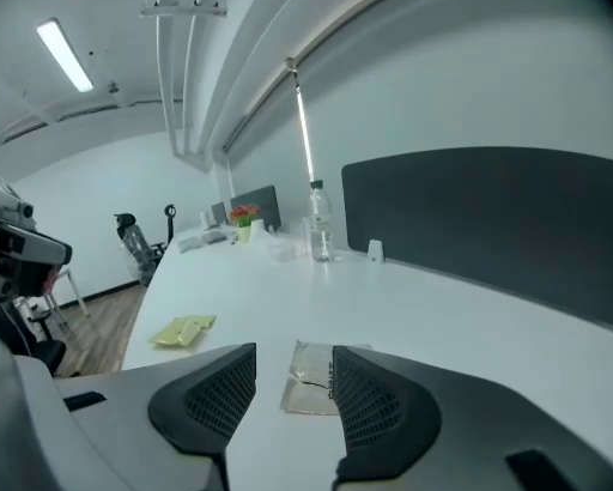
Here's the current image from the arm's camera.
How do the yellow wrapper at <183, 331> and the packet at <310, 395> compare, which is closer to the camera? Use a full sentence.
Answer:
Looking at the yellow wrapper at <183, 331> and the packet at <310, 395>, the camera sits closer to the packet.
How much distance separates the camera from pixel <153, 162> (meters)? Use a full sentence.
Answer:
The range from the camera to pixel <153, 162> is 2.271m.
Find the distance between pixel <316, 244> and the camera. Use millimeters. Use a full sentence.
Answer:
From the lens, pixel <316, 244> is about 492mm away.
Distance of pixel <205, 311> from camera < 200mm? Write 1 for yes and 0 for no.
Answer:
0
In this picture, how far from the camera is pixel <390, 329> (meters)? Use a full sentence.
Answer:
The range from the camera to pixel <390, 329> is 0.228m.
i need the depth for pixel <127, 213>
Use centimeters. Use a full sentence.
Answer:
From the viewpoint of this photo, pixel <127, 213> is 145.8cm away.
